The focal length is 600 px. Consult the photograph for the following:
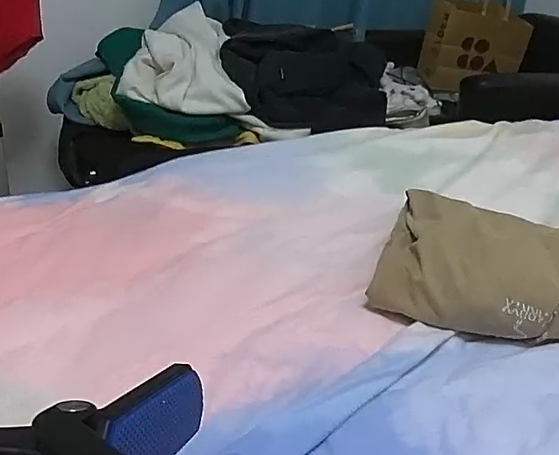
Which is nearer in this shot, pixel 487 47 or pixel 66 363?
pixel 66 363

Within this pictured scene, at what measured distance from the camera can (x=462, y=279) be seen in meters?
0.50

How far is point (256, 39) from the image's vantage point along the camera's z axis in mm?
1382

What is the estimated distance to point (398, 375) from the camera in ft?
1.53

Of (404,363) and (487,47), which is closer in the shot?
(404,363)

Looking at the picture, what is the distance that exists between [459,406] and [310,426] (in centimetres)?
11.5

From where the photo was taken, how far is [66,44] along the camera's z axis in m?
1.65

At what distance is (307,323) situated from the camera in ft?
1.73

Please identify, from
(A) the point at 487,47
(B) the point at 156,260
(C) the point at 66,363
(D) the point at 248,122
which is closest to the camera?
(C) the point at 66,363

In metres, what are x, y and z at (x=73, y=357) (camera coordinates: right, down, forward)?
(-0.170, 0.102, 0.457)

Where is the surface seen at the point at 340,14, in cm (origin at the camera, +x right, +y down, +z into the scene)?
(17.4, -66.2, 178.2)

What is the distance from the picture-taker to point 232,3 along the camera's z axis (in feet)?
5.47

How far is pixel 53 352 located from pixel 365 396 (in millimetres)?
254

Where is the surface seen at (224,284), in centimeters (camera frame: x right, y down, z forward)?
(-5.4, 5.4, 57.0)

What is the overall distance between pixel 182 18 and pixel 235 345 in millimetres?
1122

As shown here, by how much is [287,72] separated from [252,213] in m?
0.73

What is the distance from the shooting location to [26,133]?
5.533ft

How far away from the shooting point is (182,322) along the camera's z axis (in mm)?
519

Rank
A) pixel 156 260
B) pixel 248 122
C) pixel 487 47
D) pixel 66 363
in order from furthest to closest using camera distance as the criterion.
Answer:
pixel 487 47 → pixel 248 122 → pixel 156 260 → pixel 66 363

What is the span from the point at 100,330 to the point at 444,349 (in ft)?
0.97

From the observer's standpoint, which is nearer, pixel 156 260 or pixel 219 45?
pixel 156 260

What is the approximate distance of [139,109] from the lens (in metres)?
1.27

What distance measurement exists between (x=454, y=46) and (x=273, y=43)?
67.5 cm
